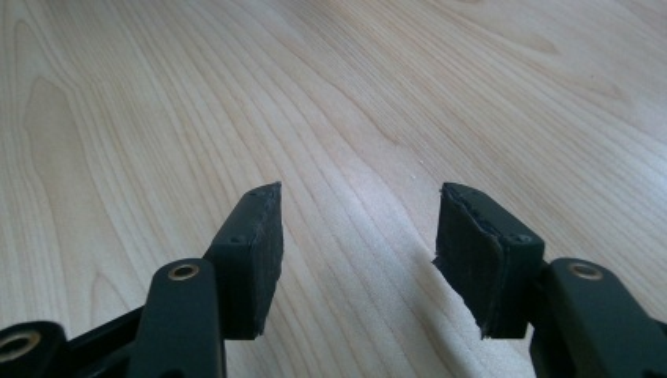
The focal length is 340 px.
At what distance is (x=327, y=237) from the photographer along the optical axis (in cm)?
13.0

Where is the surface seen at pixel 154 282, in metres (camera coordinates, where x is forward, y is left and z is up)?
(0.062, 0.032, -0.017)

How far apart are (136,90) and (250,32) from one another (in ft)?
0.221

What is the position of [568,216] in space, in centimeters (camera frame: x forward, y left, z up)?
(12.7, -8.8, -1.0)

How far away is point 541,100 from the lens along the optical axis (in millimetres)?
152

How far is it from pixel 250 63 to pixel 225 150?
0.053 metres

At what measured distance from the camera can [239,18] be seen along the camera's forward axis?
0.193 metres

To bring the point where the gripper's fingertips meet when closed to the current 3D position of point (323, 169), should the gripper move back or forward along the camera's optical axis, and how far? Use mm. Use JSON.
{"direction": "forward", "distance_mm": 32}

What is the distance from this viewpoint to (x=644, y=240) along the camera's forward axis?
12.0 centimetres

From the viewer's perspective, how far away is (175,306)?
0.186 ft

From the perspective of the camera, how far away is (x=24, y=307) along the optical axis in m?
0.127

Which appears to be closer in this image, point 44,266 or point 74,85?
point 44,266

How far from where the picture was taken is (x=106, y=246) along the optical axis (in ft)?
0.445

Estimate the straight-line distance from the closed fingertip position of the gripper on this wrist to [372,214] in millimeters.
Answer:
22

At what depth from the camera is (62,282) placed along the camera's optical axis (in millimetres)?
130

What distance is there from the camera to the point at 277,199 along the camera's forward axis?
9.7 centimetres

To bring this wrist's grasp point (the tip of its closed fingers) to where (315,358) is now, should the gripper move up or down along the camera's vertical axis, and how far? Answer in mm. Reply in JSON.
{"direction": "down", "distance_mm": 49}

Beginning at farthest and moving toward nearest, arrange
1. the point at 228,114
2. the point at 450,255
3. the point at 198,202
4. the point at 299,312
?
the point at 228,114
the point at 198,202
the point at 299,312
the point at 450,255

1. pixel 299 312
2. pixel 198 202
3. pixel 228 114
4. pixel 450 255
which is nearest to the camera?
pixel 450 255

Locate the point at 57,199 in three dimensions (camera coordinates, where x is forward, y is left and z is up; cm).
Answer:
(14.7, 12.0, -0.5)

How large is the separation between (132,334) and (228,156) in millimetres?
97

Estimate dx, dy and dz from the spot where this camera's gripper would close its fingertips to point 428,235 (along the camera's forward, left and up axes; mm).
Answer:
(15, -27, -11)

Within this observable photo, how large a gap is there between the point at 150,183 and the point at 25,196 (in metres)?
0.056

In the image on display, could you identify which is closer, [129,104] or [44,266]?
[44,266]

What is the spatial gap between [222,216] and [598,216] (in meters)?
0.143

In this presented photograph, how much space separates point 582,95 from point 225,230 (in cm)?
16.3
